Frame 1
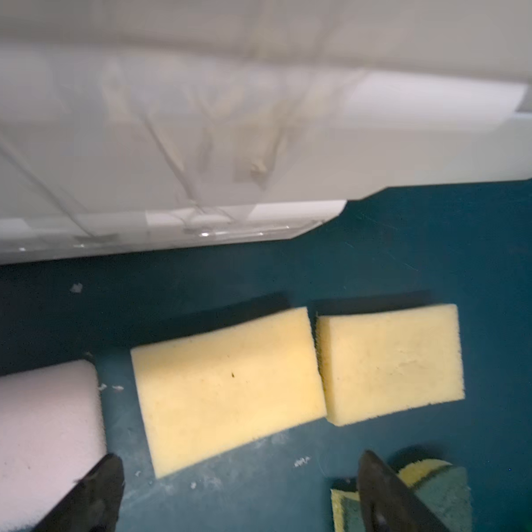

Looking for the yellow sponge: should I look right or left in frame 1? right
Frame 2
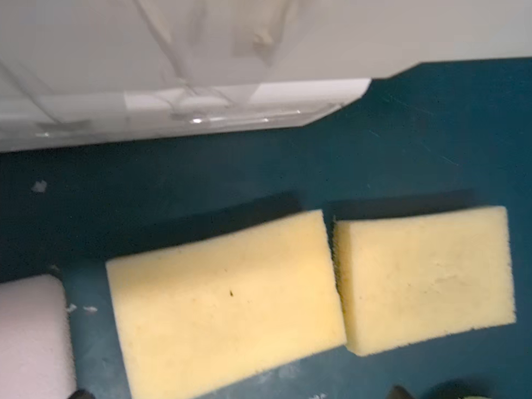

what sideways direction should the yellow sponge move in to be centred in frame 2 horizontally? left
